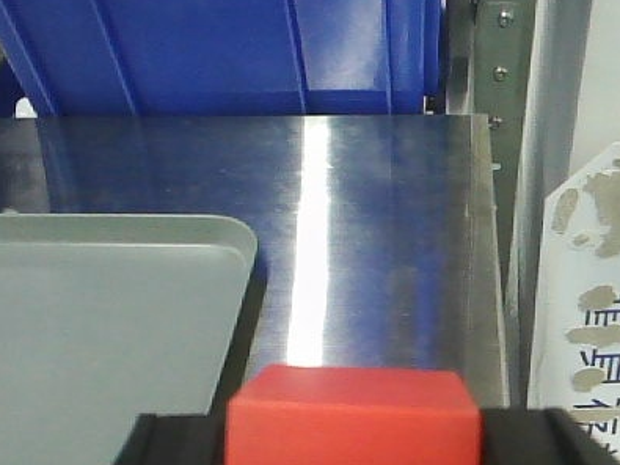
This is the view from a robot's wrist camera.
Input: Could you estimate how far point [399, 255] is from the camera?
A. 218 millimetres
B. 904 millimetres
C. 444 millimetres
D. 107 millimetres
Output: C
Input: What distance is point [330, 157] from the camera at?
A. 531 millimetres
B. 343 millimetres
Output: A
Input: need distance point [380, 346] to point [525, 355]
A. 656 millimetres
B. 377 millimetres
C. 1143 millimetres
Output: A
Input: Depth estimate for point [528, 205], please.
A. 604 millimetres
B. 1227 millimetres
C. 1748 millimetres
D. 861 millimetres
Output: D
Input: How far does point [510, 183] lie from the point of view of this shot?
A. 1154 millimetres
B. 754 millimetres
Output: B
Input: Is point [288, 57] or point [525, 355] the nearer one?
A. point [525, 355]
B. point [288, 57]
Output: B
Input: distance from camera to point [380, 346]?
A. 643 millimetres
B. 389 millimetres
C. 1064 millimetres
Output: B
